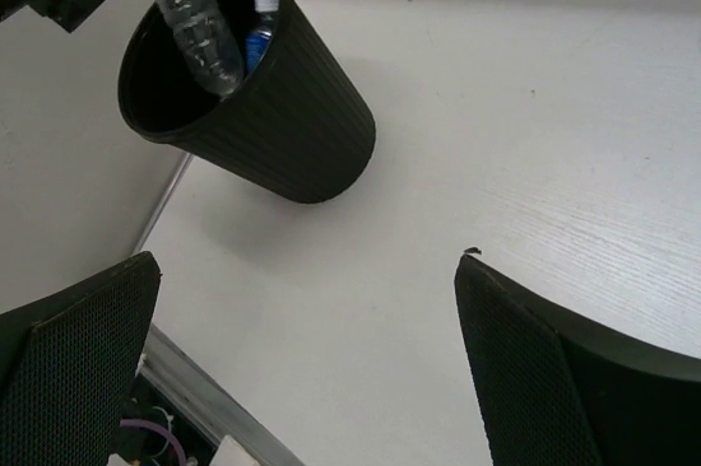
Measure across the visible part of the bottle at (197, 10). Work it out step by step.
Actual size ≈ 6.1 cm
Edge pixels: (168, 24), (215, 2)
Size in the image = sqrt((215 - 168)^2 + (24 - 2)^2) = 52 px
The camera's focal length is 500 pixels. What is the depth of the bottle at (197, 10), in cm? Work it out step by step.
Distance from the camera = focal length * actual size / size in the image = 500 * 6.1 / 52 = 58.7 cm
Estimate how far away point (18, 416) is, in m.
0.08
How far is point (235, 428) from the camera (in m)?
0.66
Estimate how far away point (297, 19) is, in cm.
50.8
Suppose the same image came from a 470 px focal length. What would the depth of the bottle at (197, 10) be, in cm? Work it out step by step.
Distance from the camera = focal length * actual size / size in the image = 470 * 6.1 / 52 = 55.1 cm
